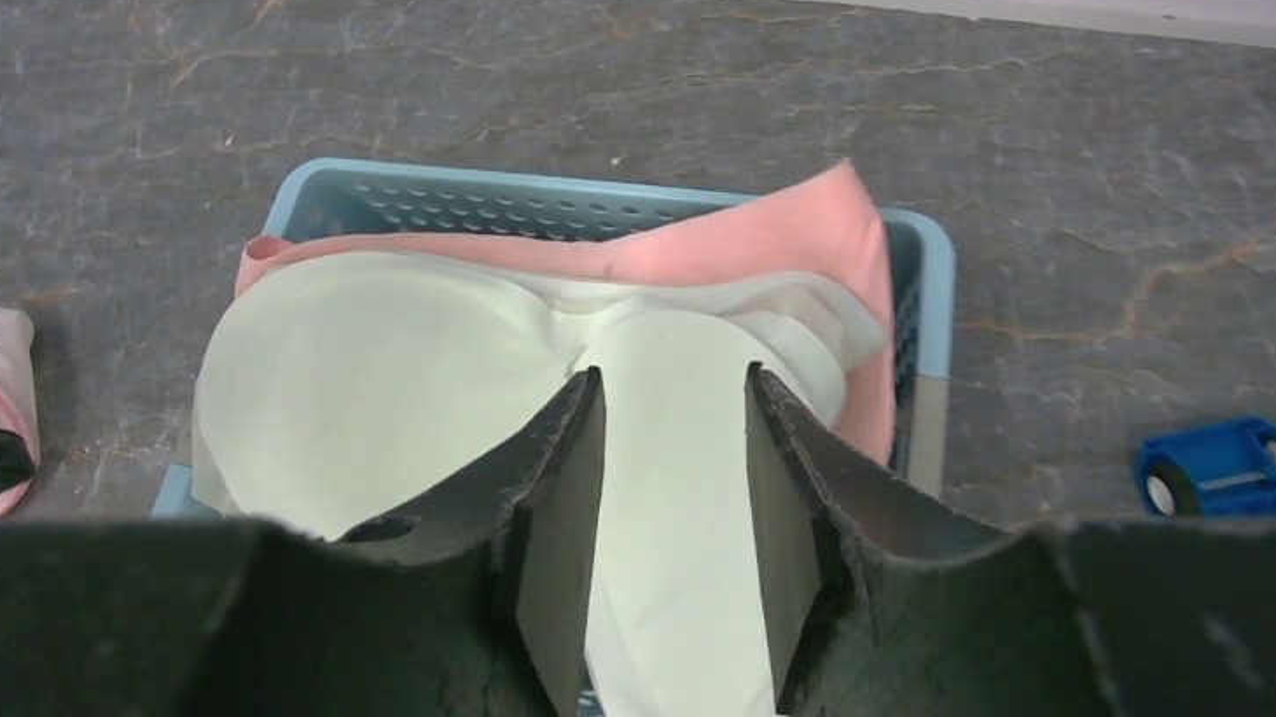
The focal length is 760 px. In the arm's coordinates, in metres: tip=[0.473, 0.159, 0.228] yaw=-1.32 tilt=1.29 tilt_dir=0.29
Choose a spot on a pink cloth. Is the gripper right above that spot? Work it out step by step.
Pink cloth: at (808, 228)
Spot straight below the gripper: (726, 480)
Error right in the image ≈ 0.032 m
Error up in the image ≈ 0.090 m
Image right, in the arm's axes = (cos(yaw), sin(yaw)) = (cos(-1.32), sin(-1.32)) = (0.248, -0.969)
Image up, in the arm's axes = (-sin(yaw), cos(yaw)) = (0.969, 0.248)
Move = error right × image right + error up × image up = 0.032 × (0.248, -0.969) + 0.090 × (0.969, 0.248) = (0.095, -0.009) m
Target = tip + move = (0.473, 0.159) + (0.095, -0.009) = (0.568, 0.150) m
Length of the move = √(0.095² + (-0.009)²) = 0.095 m
Lined up (within 0.02 m)? 0.095 ≥ 0.02, so no
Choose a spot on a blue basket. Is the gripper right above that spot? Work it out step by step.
Blue basket: at (345, 196)
Spot straight below the gripper: (726, 480)
Error right in the image ≈ -0.185 m
Error up in the image ≈ 0.144 m
Image right, in the arm's axes = (cos(yaw), sin(yaw)) = (cos(-1.32), sin(-1.32)) = (0.248, -0.969)
Image up, in the arm's axes = (-sin(yaw), cos(yaw)) = (0.969, 0.248)
Move = error right × image right + error up × image up = -0.185 × (0.248, -0.969) + 0.144 × (0.969, 0.248) = (0.094, 0.215) m
Target = tip + move = (0.473, 0.159) + (0.094, 0.215) = (0.567, 0.374) m
Length of the move = √(0.094² + 0.215²) = 0.235 m
Lined up (within 0.02 m)? 0.235 ≥ 0.02, so no
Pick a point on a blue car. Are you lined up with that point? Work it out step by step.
Blue car: at (1229, 467)
Spot straight below the gripper: (726, 480)
Error right in the image ≈ 0.197 m
Error up in the image ≈ 0.014 m
Image right, in the arm's axes = (cos(yaw), sin(yaw)) = (cos(-1.32), sin(-1.32)) = (0.248, -0.969)
Image up, in the arm's axes = (-sin(yaw), cos(yaw)) = (0.969, 0.248)
Move = error right × image right + error up × image up = 0.197 × (0.248, -0.969) + 0.014 × (0.969, 0.248) = (0.062, -0.187) m
Target = tip + move = (0.473, 0.159) + (0.062, -0.187) = (0.535, -0.028) m
Length of the move = √(0.062² + (-0.187)²) = 0.197 m
Lined up (within 0.02 m)? 0.197 ≥ 0.02, so no
